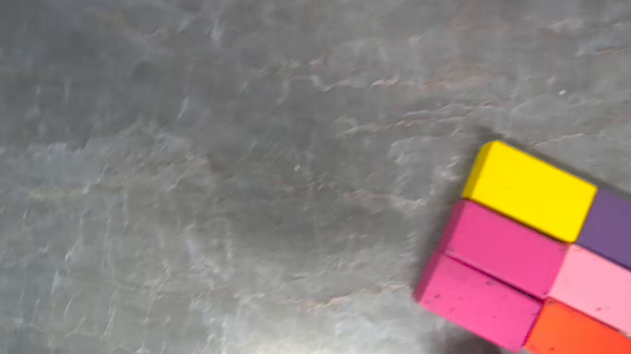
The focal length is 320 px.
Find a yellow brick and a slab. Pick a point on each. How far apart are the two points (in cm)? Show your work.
Yellow brick: pixel (514, 183), depth: about 16.7 cm
Slab: pixel (486, 240), depth: about 16.8 cm
Gap in the image plane: about 3.1 cm
Depth gap = 16.8 - 16.7 = 0.1 cm
Straight-line distance = sqrt(gap in the image plane^2 + depth gap^2) = sqrt(3.1^2 + 0.1^2) = 3.1 cm
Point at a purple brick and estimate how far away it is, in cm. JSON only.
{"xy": [627, 233], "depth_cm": 17.0}
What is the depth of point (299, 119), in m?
0.177
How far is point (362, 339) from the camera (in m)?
0.184
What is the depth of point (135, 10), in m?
0.172
